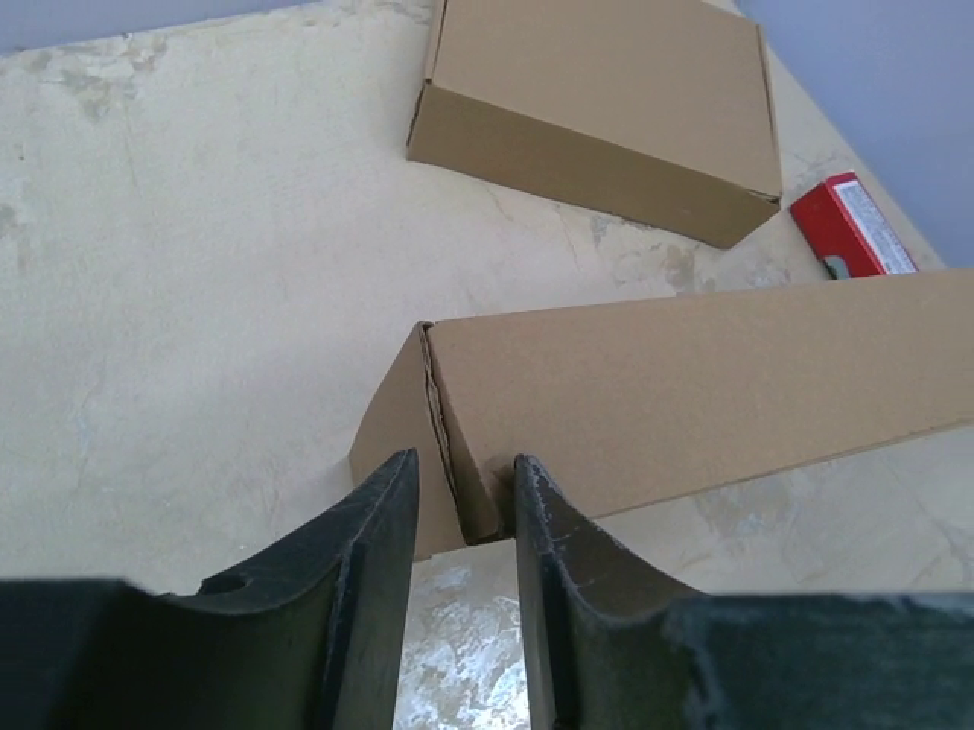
Operator: Could you work out how far sideways the hand must move to line up with the box @ [620, 107]? A rough figure will do. Reply in plain English.
Robot: Estimate: 9 centimetres to the right.
Operator: Robot self-check: advance 20 centimetres in gripper direction; still short of the box @ [620, 107]? (yes/no)
Robot: Yes
